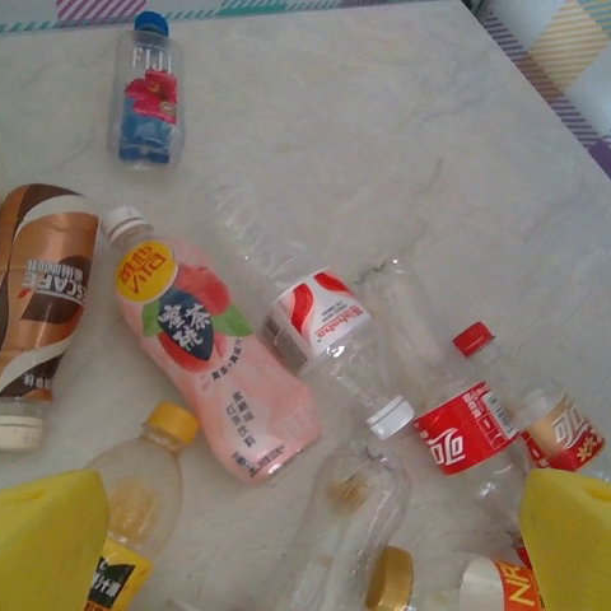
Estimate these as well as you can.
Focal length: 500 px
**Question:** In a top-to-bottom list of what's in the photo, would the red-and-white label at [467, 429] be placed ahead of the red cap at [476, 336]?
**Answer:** No

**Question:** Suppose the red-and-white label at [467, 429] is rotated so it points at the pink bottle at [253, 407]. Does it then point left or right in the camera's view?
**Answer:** Left

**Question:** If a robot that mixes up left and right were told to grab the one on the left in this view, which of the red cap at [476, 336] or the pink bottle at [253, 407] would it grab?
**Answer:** The red cap

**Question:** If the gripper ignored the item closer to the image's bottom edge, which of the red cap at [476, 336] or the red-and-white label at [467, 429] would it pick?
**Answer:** The red cap

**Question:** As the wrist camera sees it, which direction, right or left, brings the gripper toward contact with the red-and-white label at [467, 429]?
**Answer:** Right

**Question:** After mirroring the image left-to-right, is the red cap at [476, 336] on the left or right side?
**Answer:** Left

